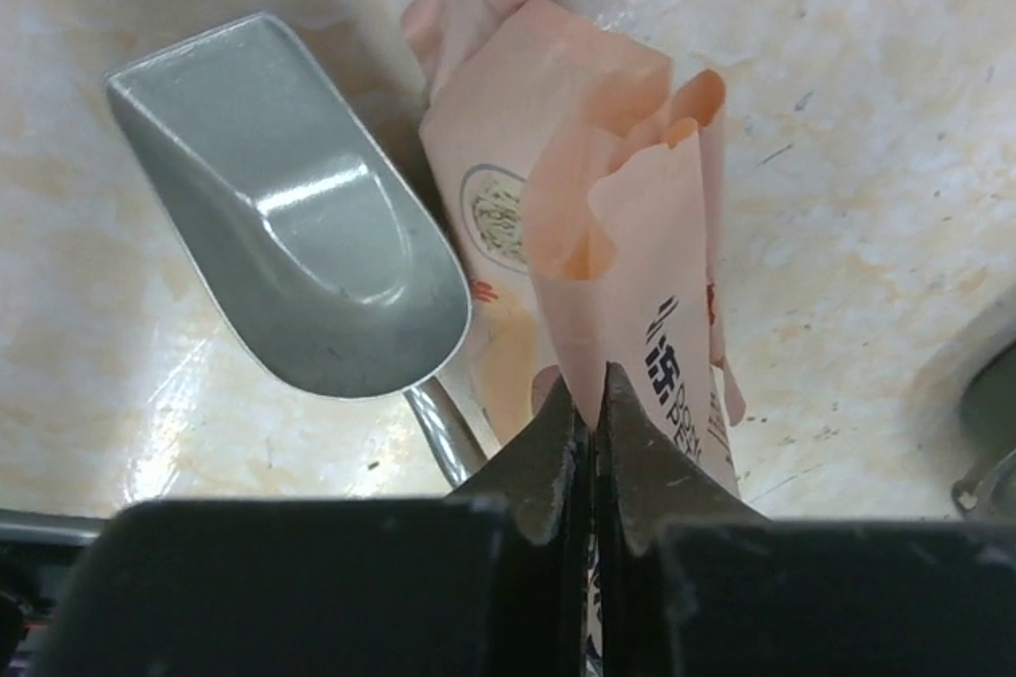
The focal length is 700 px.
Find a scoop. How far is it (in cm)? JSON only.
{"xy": [311, 233], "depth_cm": 26.0}
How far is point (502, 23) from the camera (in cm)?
21.4
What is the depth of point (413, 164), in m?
0.259
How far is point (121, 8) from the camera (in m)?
0.205
